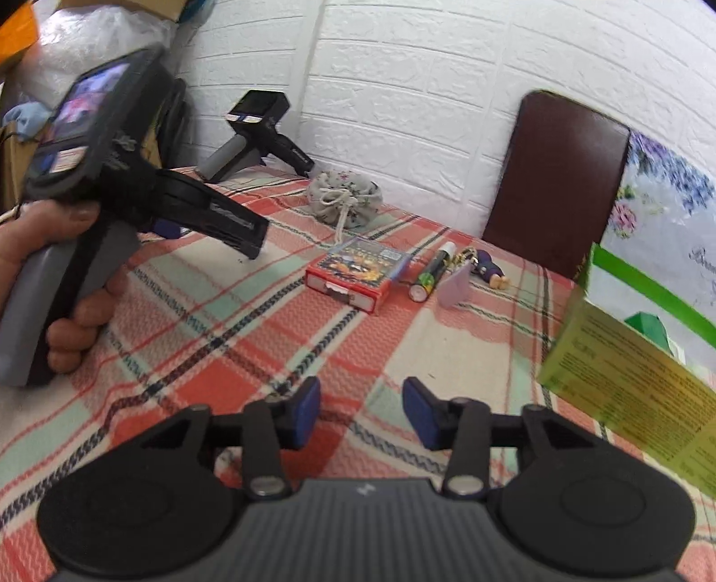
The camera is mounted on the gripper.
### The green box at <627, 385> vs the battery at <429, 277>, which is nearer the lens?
The green box is in front.

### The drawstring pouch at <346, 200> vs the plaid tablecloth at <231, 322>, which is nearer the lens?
The plaid tablecloth is in front.

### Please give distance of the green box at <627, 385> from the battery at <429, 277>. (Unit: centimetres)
Around 17.2 centimetres, point to point.

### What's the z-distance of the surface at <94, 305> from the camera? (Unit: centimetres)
13.4 centimetres from the camera.

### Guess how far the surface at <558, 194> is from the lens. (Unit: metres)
Close to 0.388 metres.

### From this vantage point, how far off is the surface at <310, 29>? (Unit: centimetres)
Its depth is about 45.8 centimetres.

